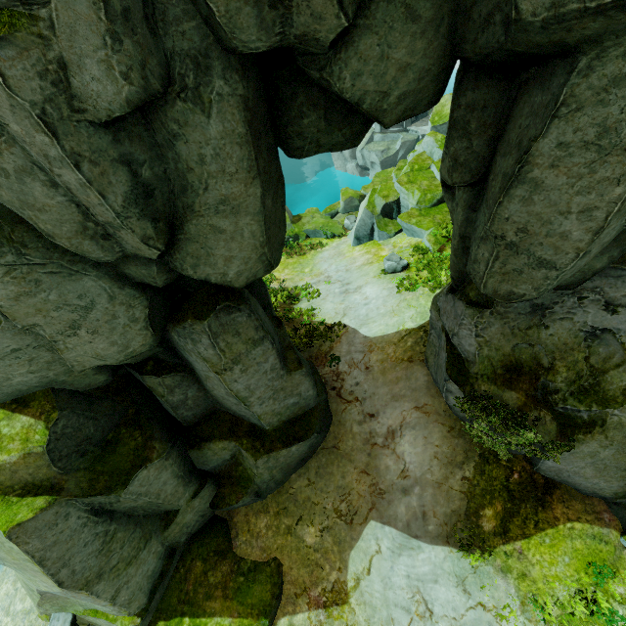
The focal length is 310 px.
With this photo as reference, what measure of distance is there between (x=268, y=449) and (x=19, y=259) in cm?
795

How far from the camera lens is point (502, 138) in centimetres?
460

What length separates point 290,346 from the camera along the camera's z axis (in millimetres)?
9898

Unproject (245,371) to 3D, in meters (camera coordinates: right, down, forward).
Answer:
(-1.84, 1.59, 8.58)

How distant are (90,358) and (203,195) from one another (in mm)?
4342

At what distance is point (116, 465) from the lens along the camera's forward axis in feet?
26.2

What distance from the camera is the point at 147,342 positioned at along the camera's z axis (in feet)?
22.5

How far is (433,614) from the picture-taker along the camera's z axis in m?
8.33

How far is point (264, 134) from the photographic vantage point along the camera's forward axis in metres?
4.87

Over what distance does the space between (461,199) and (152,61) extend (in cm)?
557

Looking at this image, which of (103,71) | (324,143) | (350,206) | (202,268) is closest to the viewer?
(103,71)

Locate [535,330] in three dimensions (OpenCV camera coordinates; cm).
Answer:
(494, 38, 695)

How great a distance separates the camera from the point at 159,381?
8719 mm

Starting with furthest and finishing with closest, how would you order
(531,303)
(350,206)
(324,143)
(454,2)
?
1. (350,206)
2. (531,303)
3. (324,143)
4. (454,2)

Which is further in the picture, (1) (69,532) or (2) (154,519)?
(2) (154,519)

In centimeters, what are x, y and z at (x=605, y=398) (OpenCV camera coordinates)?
(606, 177, 647)

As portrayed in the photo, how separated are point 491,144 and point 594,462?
23.7ft

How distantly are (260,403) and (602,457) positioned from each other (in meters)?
8.36

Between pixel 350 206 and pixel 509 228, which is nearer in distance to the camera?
pixel 509 228

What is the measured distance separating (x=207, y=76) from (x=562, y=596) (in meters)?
12.9

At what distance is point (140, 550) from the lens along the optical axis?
8.81 m

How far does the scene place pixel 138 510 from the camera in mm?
8844

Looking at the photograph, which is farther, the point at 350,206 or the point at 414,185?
the point at 350,206
